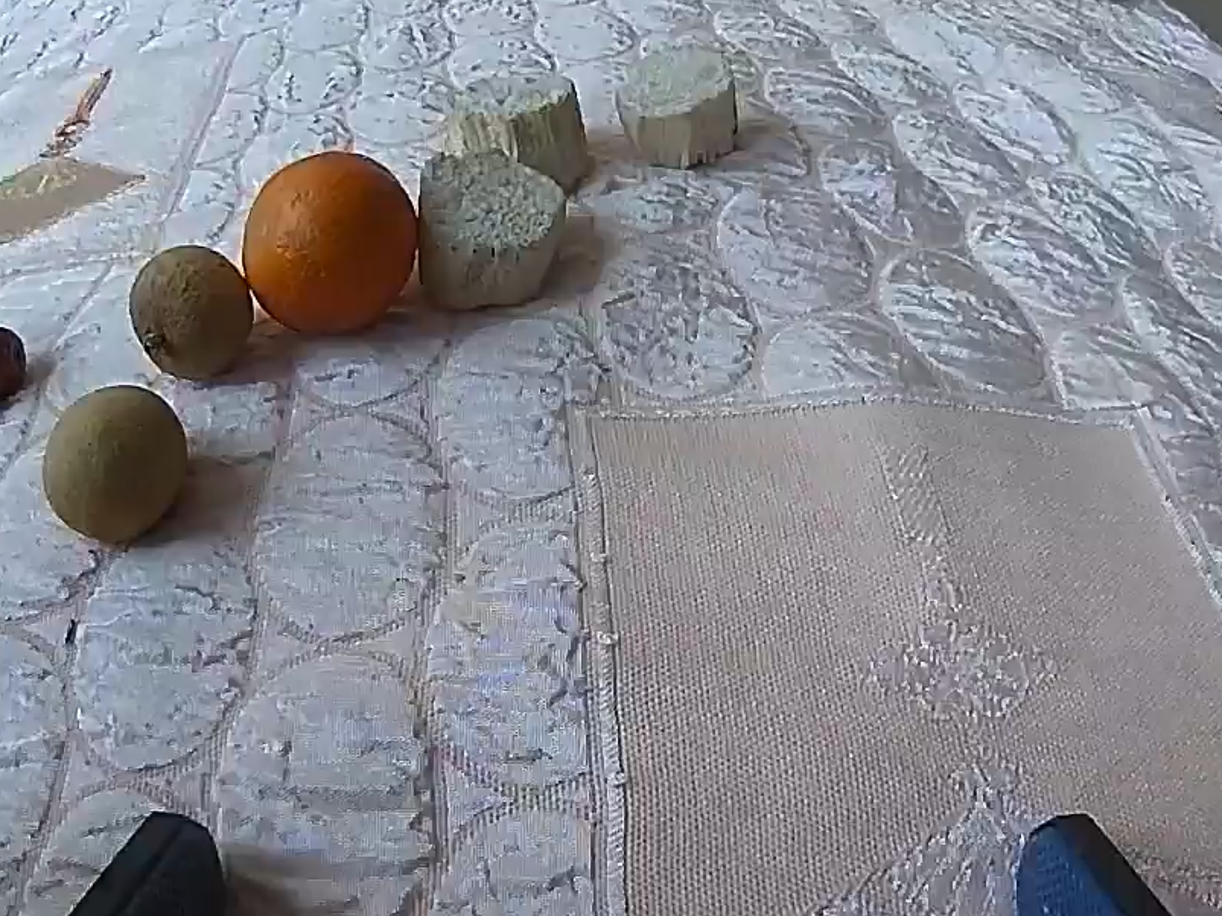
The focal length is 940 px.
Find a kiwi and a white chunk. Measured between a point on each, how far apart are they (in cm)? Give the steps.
Kiwi: pixel (113, 460), depth ~ 13.1 cm
White chunk: pixel (493, 219), depth ~ 16.6 cm
Offset in the image plane ~ 7.3 cm
Depth offset = 16.6 - 13.1 = 3.5 cm
Distance = sqrt(offset in the image plane**2 + depth offset**2) = sqrt(7.3**2 + 3.5**2) = 8.1 cm
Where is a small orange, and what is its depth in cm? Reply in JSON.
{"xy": [334, 219], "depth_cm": 14.9}
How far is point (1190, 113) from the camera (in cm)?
23.8
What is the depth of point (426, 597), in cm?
13.5
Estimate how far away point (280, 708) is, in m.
0.124
